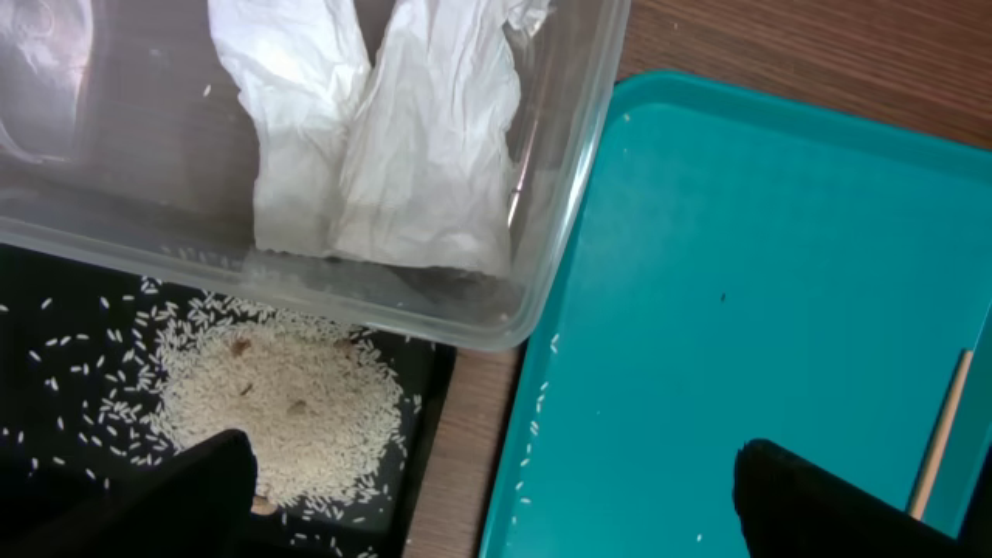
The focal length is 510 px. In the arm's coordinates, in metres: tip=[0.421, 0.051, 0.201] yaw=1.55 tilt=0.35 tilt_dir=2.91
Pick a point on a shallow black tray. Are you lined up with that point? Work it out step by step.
Shallow black tray: at (39, 276)
Where the gripper would land: (474, 337)
Gap right in the picture ≈ -0.239 m
Gap up in the picture ≈ 0.012 m
Picture right, in the arm's axes = (cos(yaw), sin(yaw)) = (cos(1.55), sin(1.55)) = (0.021, 1.000)
Picture up, in the arm's axes = (-sin(yaw), cos(yaw)) = (-1.000, 0.021)
Move = gap right · picture right + gap up · picture up = -0.239 · (0.021, 1.000) + 0.012 · (-1.000, 0.021) = (-0.017, -0.239) m
New position = tip + move = (0.421, 0.051) + (-0.017, -0.239) = (0.404, -0.188) m
Length of the move = √((-0.017)² + (-0.239)²) = 0.240 m
Lined up (within 0.02 m)? 0.240 ≥ 0.02, so no
